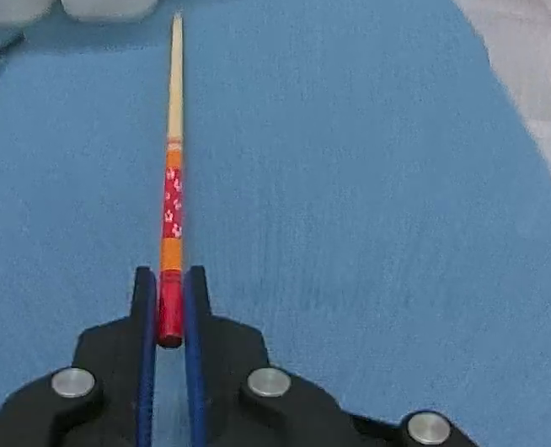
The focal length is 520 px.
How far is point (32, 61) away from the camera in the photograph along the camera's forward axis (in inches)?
10.67

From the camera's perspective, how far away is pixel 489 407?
158 mm

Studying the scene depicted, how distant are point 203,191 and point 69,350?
0.280 feet

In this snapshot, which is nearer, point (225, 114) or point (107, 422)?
point (107, 422)

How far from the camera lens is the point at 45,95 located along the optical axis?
250mm

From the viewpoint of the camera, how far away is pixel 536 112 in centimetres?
107.6

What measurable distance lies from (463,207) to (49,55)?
0.242 m

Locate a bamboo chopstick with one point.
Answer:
(173, 130)

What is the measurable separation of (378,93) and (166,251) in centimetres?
16.6

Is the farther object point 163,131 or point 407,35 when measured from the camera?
point 407,35

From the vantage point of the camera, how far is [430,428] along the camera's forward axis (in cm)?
7.1

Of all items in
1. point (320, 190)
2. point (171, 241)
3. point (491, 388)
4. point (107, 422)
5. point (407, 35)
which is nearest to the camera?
point (107, 422)

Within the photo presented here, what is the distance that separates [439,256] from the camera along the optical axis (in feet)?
0.646

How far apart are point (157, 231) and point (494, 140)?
0.168 meters

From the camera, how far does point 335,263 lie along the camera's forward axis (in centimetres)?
19.4

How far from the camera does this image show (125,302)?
0.584 feet

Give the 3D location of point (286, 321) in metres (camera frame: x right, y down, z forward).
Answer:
(0.005, 0.034, 0.178)

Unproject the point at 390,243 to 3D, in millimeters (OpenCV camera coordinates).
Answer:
(45, 8, 200)
